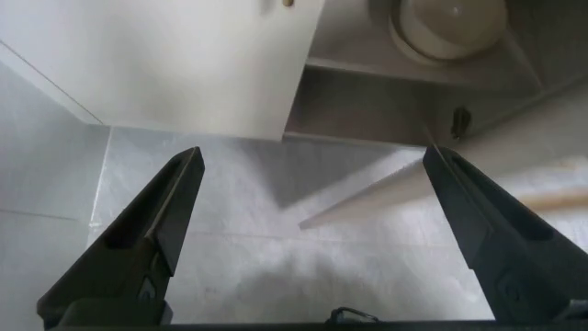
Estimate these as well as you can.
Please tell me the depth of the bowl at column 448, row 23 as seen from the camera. 405mm
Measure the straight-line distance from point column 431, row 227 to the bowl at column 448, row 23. 613mm
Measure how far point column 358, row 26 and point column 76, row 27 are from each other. 395mm
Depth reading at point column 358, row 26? 475mm
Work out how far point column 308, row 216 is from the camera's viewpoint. 802mm
